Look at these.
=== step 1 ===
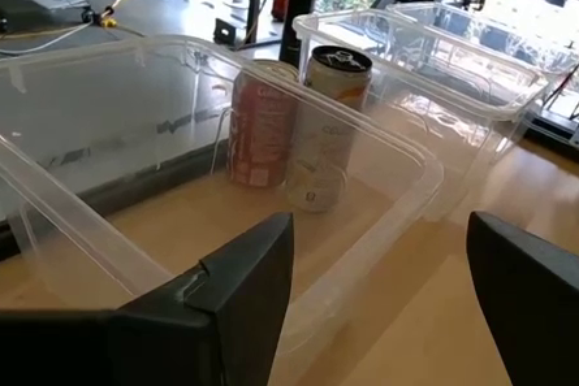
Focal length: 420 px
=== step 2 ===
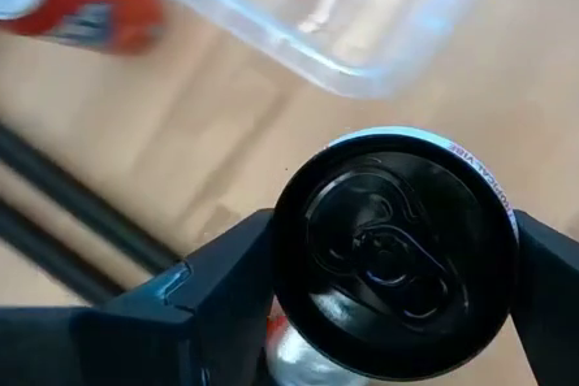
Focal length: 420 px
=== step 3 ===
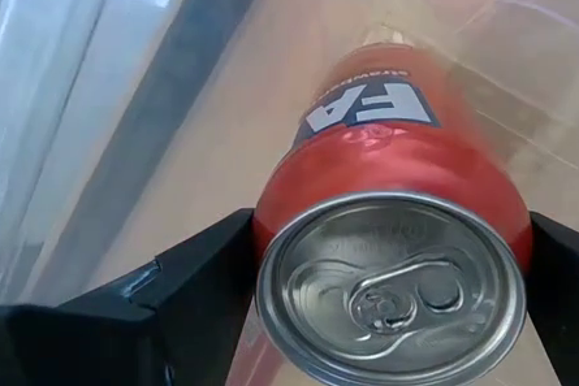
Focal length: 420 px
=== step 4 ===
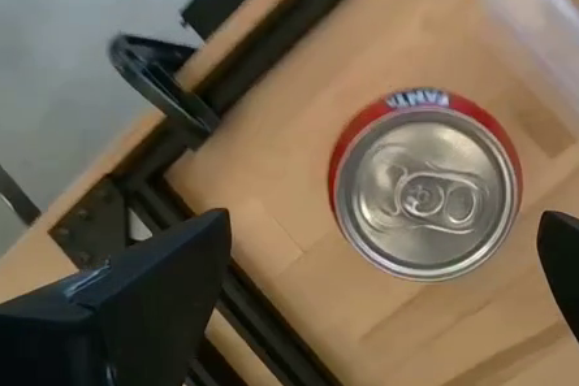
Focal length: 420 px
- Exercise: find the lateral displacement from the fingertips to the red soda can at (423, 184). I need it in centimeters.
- 1.8 centimetres to the right
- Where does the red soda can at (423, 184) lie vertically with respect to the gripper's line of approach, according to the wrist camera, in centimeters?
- 0.3 centimetres up
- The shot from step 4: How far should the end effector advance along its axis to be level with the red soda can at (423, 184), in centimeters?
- 2.3 centimetres
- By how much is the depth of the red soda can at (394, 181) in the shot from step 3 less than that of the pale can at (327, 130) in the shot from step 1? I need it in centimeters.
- 25.3 centimetres
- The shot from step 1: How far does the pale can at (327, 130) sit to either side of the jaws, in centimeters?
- 1.5 centimetres to the left
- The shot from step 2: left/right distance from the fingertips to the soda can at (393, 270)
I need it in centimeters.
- 0.4 centimetres to the right
